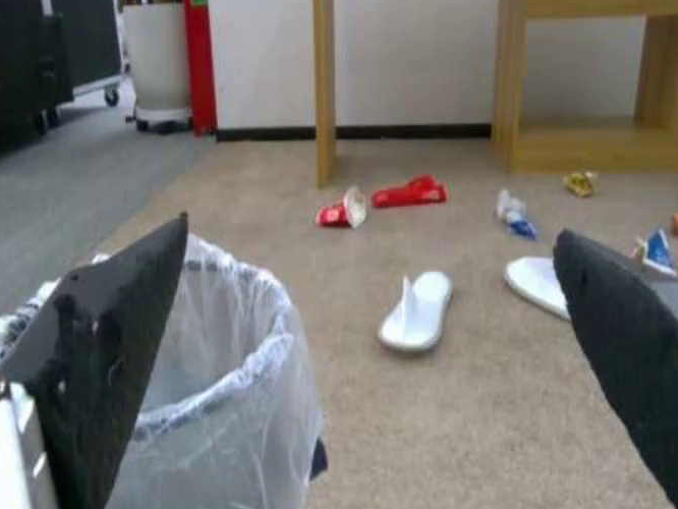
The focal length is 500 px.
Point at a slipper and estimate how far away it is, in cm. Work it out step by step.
Position in the image: (411, 327)
Edges: (397, 304), (443, 319)
Size in the image = √((443 − 397)² + (319 − 304)²) = 48 px
Actual size ≈ 8.7 cm
Depth = focal length × actual size / size in the image = 500 × 8.7 / 48 = 90.6 cm
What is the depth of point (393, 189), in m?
1.47
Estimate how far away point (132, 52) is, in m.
2.43
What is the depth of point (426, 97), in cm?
215.5
